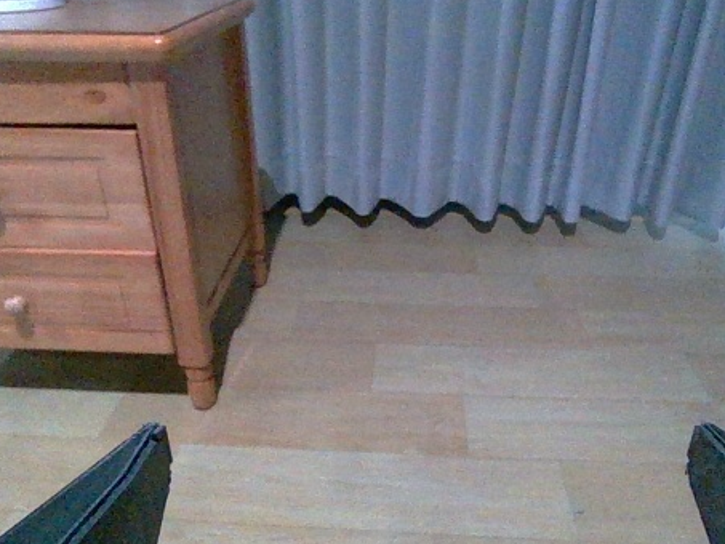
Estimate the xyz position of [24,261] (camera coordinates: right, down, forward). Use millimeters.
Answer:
(-412, -12, 783)

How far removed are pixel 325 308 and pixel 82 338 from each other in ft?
1.452

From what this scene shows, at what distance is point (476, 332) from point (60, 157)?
0.682m

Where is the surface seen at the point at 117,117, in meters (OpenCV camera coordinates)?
(-0.262, -0.165, 0.694)

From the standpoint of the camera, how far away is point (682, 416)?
0.887 metres

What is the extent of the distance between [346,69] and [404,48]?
111mm

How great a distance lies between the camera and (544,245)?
1.360 meters

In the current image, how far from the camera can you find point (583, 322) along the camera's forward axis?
43.33 inches

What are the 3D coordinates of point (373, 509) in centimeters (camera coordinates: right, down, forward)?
(1.4, 28.6, 75.3)

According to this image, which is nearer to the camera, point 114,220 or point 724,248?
point 114,220

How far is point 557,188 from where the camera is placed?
4.178 ft

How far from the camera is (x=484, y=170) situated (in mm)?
1266

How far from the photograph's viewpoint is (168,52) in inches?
25.26

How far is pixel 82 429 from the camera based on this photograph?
0.864m

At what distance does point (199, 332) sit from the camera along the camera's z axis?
820mm

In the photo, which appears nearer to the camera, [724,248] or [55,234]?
[55,234]

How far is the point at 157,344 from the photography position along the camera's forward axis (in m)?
0.820

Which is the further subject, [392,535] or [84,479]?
[392,535]

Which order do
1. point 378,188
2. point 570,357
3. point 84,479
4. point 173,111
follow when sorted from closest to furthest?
point 84,479
point 173,111
point 570,357
point 378,188

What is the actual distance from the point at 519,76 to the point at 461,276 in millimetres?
384

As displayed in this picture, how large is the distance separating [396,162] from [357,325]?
0.367m

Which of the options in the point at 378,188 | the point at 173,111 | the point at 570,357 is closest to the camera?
the point at 173,111

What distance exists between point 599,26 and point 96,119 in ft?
2.683
